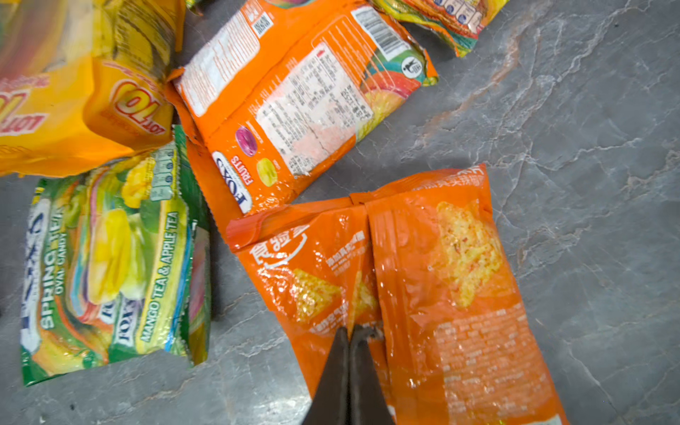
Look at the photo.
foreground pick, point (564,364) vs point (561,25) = Point (564,364)
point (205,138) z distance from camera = 157 mm
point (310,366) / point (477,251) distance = 80 mm
